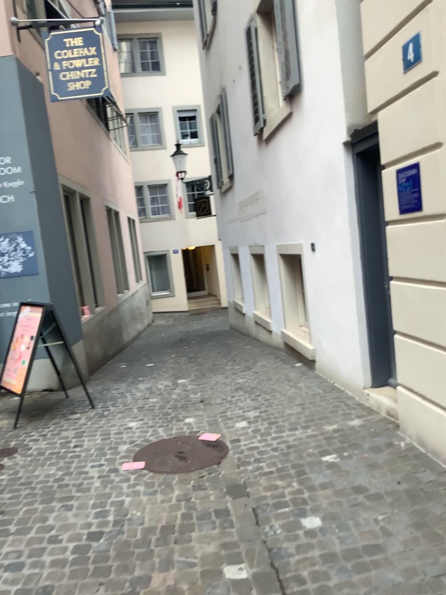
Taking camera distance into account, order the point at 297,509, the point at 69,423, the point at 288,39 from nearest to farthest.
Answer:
the point at 297,509, the point at 69,423, the point at 288,39

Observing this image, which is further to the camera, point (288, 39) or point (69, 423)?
point (288, 39)

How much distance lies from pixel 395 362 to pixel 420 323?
448 millimetres

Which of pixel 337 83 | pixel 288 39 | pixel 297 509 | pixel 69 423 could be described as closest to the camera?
pixel 297 509

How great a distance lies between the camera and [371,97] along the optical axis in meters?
3.18

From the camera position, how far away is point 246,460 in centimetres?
339

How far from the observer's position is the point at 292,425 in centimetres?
388

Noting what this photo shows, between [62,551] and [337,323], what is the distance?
117 inches

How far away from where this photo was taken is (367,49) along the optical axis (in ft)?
10.5

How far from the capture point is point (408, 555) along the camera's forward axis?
7.17 feet

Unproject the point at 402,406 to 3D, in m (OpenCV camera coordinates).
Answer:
(1.23, 0.79, 3.33)

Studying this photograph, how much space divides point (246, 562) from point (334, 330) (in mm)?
2653

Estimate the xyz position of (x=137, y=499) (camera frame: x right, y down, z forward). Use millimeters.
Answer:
(-514, 1264, 2951)

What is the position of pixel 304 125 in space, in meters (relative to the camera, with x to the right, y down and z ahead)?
(0.78, -1.57, 4.63)

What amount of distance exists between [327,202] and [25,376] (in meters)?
3.30

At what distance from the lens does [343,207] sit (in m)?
4.06

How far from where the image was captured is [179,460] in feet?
11.4

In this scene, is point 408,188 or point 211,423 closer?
point 408,188

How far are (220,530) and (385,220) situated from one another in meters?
2.08

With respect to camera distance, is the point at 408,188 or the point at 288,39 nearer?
the point at 408,188

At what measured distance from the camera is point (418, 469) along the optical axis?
2.89 m

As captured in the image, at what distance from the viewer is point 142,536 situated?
8.38ft

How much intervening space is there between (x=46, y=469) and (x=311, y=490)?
187 centimetres
